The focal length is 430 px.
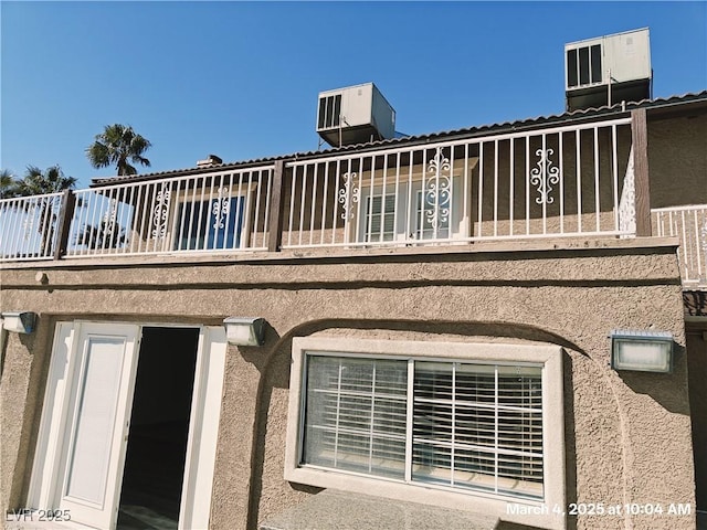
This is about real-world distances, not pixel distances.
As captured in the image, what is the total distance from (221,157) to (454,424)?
404 inches

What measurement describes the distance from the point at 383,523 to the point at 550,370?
2069 millimetres

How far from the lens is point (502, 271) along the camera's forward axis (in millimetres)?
4379

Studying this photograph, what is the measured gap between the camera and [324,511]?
406 cm

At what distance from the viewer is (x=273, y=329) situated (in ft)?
17.7

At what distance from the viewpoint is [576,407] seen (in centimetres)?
395

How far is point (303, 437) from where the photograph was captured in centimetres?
509

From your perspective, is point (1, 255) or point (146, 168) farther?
point (146, 168)

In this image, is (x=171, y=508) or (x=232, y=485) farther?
(x=171, y=508)

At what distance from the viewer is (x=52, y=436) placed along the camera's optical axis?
685 centimetres

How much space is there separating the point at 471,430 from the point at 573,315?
153 cm

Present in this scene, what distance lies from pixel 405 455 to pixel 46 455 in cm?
599

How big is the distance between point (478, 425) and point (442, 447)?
0.46m

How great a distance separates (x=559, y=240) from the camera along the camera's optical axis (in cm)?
512

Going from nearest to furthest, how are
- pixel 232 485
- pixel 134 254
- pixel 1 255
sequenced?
pixel 232 485
pixel 134 254
pixel 1 255

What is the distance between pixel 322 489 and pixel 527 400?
2.46 meters

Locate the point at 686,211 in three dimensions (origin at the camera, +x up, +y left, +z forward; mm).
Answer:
(889, -5526, 7113)

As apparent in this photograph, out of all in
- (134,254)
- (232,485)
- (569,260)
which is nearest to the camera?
(569,260)

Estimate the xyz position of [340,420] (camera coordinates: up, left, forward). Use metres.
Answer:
(-1.81, 0.15, 4.99)

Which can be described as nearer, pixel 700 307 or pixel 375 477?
pixel 375 477

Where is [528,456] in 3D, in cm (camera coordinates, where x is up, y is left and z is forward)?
(-183, -168, 410)

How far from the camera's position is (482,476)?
427cm

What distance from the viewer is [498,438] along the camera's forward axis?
4.24 m
